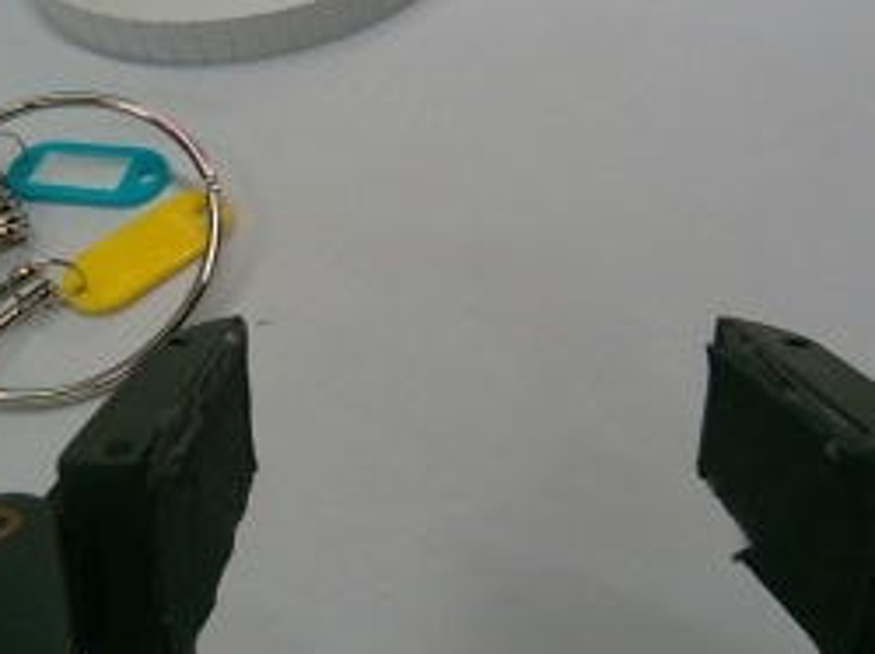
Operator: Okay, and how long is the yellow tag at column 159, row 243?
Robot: About 3.9 centimeters
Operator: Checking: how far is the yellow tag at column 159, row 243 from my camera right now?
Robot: About 19.8 centimeters
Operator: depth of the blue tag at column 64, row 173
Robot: About 22.0 centimeters
